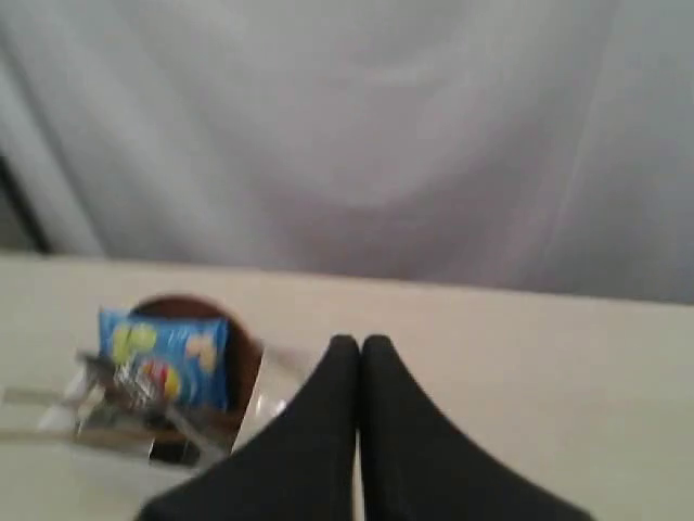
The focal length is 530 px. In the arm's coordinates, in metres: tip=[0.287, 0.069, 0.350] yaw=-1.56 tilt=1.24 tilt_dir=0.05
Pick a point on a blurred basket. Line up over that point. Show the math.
Blurred basket: pixel (151, 435)
Spot straight below the gripper: below the image
Error right in the image ≈ -0.195 m
Error up in the image ≈ 0.179 m
Image right, in the arm's axes = (cos(yaw), sin(yaw)) = (cos(-1.56), sin(-1.56)) = (0.011, -1.000)
Image up, in the arm's axes = (-sin(yaw), cos(yaw)) = (1.000, 0.011)
Move = error right × image right + error up × image up = -0.195 × (0.011, -1.000) + 0.179 × (1.000, 0.011) = (0.177, 0.197) m
New position = tip + move = (0.287, 0.069) + (0.177, 0.197) = (0.464, 0.266) m
Distance to move = √(0.177² + 0.197²) = 0.265 m
Lined up before the move (within 0.02 m)? 0.265 ≥ 0.02, so no
